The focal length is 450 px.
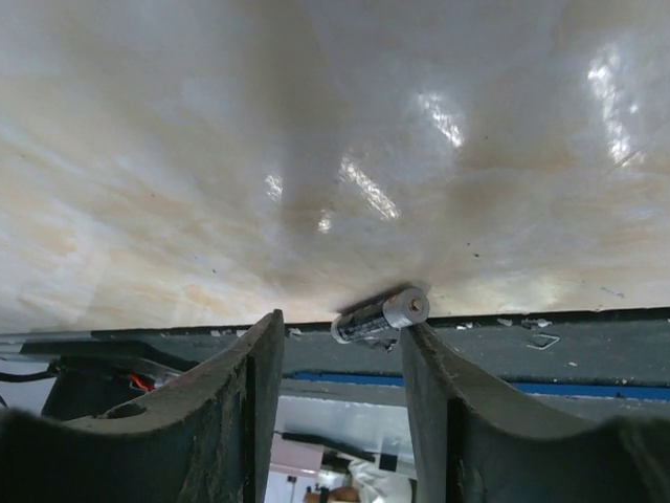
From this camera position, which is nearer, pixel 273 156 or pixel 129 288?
pixel 273 156

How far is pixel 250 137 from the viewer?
0.081 metres

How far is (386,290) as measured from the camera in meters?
0.132

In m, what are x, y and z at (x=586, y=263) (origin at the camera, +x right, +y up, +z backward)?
(0.054, -0.003, -0.095)

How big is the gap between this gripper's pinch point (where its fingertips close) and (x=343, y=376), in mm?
100

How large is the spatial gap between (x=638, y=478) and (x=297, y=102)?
62 mm

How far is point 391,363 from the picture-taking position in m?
0.201

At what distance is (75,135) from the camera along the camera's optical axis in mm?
92

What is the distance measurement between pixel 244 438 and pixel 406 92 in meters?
0.064

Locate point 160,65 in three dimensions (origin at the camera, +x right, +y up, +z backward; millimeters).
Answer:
(-26, 28, -69)

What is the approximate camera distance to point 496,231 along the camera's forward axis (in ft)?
0.299

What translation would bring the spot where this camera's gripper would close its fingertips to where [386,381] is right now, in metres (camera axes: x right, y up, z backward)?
(0.023, -0.043, -0.074)

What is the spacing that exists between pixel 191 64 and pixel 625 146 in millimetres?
65

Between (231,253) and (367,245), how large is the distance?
4.3 centimetres

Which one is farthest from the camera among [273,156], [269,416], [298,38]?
[269,416]

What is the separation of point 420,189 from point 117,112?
5.6 cm

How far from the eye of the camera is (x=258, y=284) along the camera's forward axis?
149 mm

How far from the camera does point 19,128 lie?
9.3cm

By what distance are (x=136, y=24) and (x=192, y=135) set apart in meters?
0.023

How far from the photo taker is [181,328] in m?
0.235

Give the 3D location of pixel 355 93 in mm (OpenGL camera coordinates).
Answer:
(3, 23, -66)

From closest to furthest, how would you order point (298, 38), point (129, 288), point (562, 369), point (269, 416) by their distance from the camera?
point (298, 38) → point (269, 416) → point (562, 369) → point (129, 288)

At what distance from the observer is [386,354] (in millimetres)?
189

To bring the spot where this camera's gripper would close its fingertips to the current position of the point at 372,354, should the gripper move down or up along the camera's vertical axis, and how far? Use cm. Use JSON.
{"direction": "down", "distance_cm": 2.3}

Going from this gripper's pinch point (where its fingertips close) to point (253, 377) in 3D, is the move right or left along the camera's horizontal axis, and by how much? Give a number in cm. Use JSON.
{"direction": "left", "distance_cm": 1.8}

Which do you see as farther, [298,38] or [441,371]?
[441,371]

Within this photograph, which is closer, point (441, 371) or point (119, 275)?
point (441, 371)
